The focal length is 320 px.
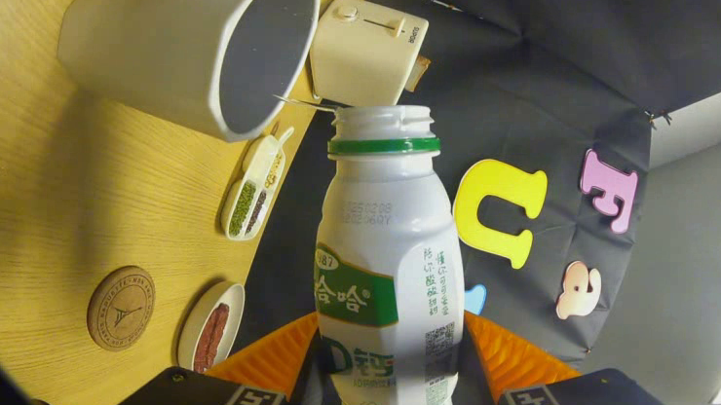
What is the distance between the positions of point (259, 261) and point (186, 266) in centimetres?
43.1

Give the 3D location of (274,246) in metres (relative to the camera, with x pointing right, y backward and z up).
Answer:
(-0.220, -0.784, -0.129)

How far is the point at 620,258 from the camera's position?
37.04 inches

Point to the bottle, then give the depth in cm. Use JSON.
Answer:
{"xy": [390, 274], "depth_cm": 9.5}

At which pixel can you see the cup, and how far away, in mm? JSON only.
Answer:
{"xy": [194, 45], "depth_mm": 75}

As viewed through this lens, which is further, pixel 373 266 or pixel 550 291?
pixel 550 291

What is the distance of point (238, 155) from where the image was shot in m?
0.401

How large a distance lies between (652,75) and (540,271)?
97.2cm

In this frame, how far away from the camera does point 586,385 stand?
0.061 metres

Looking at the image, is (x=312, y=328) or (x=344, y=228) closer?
(x=344, y=228)

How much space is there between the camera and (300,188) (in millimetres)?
800

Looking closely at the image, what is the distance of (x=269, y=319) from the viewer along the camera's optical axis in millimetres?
768

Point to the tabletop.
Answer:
(48,216)

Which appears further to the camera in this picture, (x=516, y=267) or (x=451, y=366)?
(x=516, y=267)

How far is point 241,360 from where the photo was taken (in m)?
0.099

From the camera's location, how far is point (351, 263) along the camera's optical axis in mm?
98

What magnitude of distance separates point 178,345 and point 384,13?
25.44 inches

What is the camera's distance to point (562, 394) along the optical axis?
0.198 ft

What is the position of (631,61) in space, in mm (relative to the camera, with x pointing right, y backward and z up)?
(963, -725, 581)

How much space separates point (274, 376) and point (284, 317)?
0.756 metres
